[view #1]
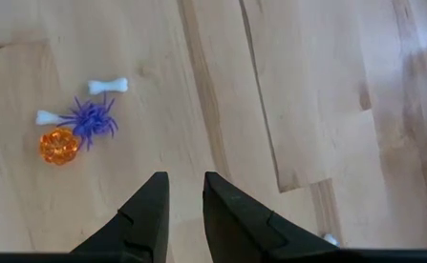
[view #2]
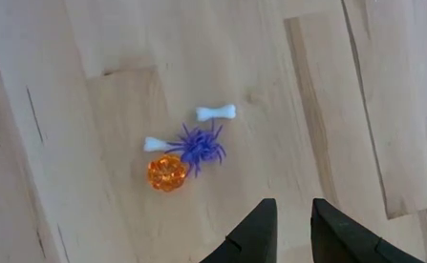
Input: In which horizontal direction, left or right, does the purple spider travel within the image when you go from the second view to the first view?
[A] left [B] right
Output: A
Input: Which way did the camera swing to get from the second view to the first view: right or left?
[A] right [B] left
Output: A
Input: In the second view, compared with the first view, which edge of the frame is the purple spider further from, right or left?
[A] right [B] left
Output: B
